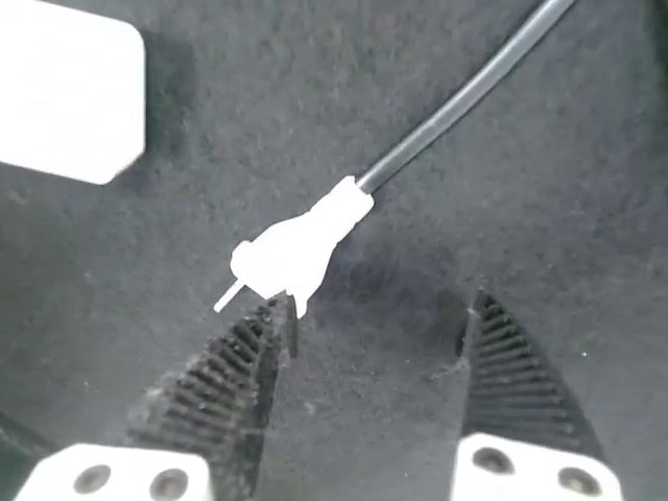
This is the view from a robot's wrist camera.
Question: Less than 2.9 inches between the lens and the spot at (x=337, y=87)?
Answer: no

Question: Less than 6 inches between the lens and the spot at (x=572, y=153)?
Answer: yes

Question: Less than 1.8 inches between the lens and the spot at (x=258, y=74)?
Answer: no

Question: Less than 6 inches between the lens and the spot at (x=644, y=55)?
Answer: yes

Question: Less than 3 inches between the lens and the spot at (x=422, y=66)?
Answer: no

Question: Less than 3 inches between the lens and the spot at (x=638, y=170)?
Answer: no

